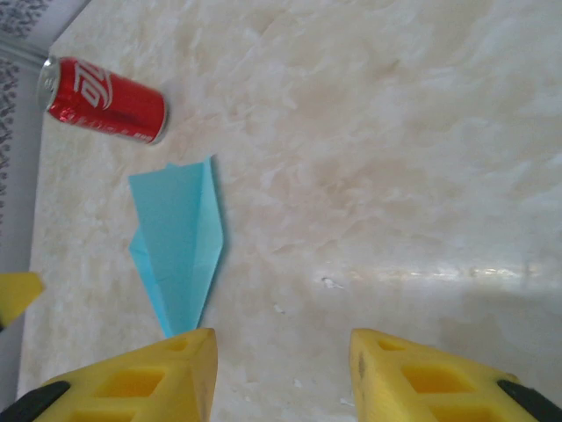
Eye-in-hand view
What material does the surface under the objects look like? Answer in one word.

Marble

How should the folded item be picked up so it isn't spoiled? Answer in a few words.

Pinch it lightly to avoid creasing

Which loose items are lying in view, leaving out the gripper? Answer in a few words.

A red can and folded blue paper

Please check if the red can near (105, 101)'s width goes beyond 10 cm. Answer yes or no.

No

